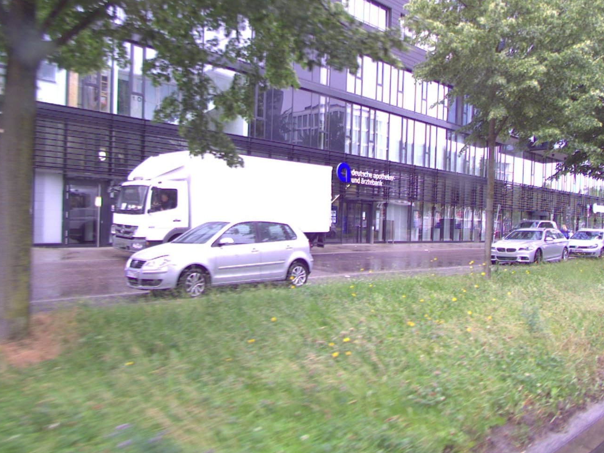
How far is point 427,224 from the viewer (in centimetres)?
3259

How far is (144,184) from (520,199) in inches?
1369

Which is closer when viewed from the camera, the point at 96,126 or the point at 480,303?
the point at 480,303

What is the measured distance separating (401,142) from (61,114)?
78.9 ft

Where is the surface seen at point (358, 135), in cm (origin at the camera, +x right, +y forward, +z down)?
(336, 2751, -518)

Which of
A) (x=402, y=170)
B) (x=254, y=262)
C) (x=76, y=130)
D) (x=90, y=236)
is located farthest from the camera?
(x=402, y=170)

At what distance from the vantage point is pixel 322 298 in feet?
24.7

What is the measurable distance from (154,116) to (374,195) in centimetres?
2252

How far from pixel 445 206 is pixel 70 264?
86.4 ft

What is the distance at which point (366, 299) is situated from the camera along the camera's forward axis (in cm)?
761

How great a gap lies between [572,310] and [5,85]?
733 cm

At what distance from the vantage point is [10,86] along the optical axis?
14.8 ft

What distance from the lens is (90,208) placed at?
68.3 ft

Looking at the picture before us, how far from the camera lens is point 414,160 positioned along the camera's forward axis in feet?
101

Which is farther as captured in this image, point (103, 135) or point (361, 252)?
point (361, 252)

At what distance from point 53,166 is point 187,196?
605cm

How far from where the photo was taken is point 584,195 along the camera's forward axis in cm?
4980

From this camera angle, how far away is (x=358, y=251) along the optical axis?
21551mm

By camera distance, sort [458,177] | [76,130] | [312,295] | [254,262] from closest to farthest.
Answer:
[312,295]
[254,262]
[76,130]
[458,177]

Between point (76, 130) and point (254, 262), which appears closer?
point (254, 262)

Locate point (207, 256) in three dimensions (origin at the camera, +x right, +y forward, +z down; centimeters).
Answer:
(-169, 834, 52)

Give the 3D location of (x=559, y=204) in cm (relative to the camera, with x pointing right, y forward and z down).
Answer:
(2559, 4606, -205)

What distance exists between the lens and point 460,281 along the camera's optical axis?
34.1 ft
